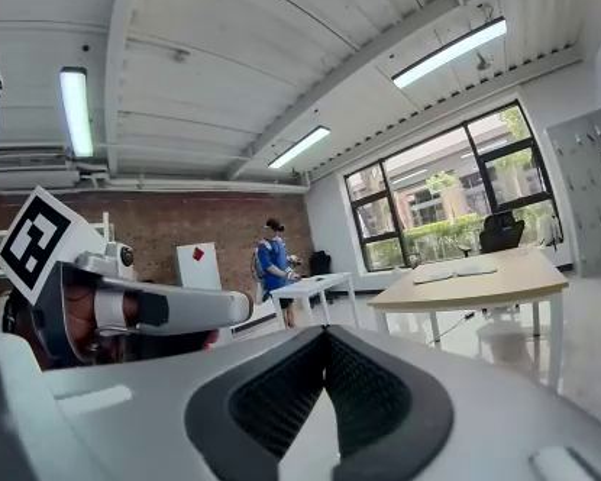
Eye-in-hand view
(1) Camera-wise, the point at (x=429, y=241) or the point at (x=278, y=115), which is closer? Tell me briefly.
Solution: The point at (x=278, y=115) is closer.
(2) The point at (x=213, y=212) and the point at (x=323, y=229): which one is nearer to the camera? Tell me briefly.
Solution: the point at (x=213, y=212)
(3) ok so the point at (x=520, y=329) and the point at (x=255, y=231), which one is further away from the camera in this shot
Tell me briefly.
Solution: The point at (x=255, y=231), I'd say.
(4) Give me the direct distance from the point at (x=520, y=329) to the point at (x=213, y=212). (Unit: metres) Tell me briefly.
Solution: Close to 4.29m.
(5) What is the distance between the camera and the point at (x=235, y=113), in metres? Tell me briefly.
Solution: Estimated at 2.24m.
